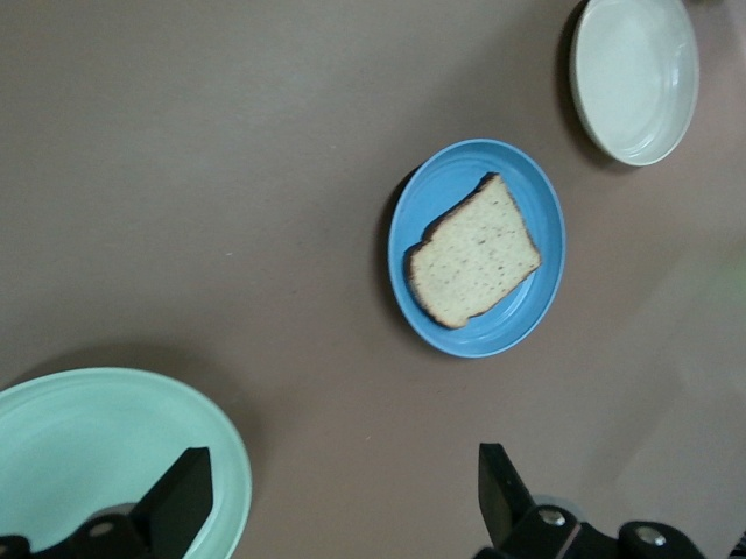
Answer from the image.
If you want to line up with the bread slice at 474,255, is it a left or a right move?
Right, judging by the image.
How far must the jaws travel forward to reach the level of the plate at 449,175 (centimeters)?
Still 26.0 cm.
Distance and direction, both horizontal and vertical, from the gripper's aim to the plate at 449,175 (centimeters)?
About 7.6 cm right and 13.9 cm up.
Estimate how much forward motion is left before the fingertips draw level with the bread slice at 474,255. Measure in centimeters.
Roughly 26.0 cm ahead of the tips.
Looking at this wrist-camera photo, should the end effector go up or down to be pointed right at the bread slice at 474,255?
It's up.
